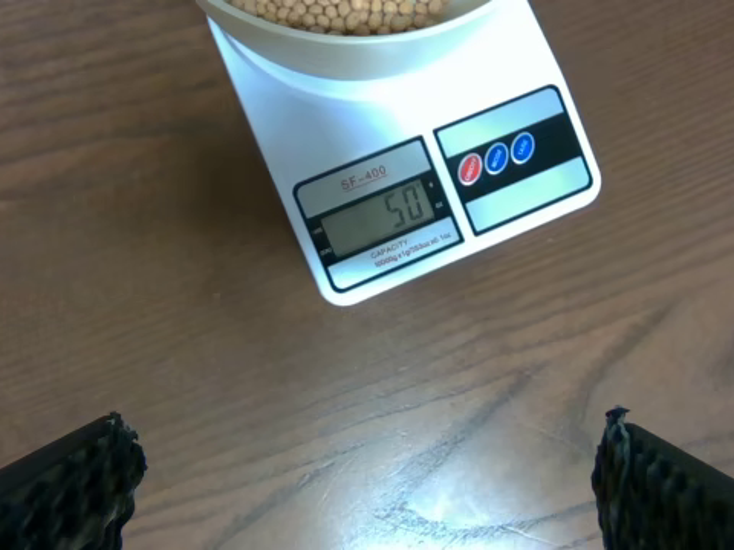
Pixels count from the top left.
[request] To have my jaws aim straight at the scale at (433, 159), which way in my camera view: up or down?
[reply] up
[request] Please report the left/right offset of the scale from the gripper. A rough figure will do.
[reply] 31 millimeters to the right
[request] Is the gripper going to be short of the scale even after moving 300 millimeters in the direction it points?
[reply] no
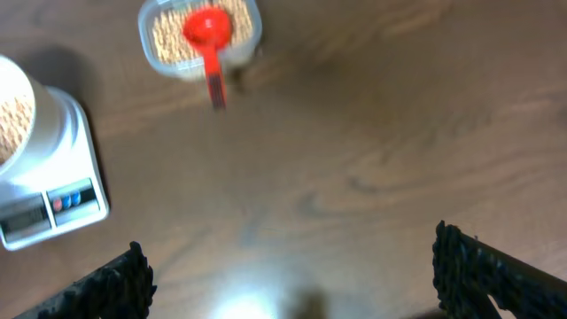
[request] To have my jaws aim straight at the scoop, which way in my camera view: up or down?
[reply] up
[request] Please report the left/right offset of the scoop from the gripper. A rough figure will do.
[reply] 104 millimeters to the left
[request] Is the gripper going to be short of the scoop even after moving 900 millimeters in the direction it points?
[reply] no
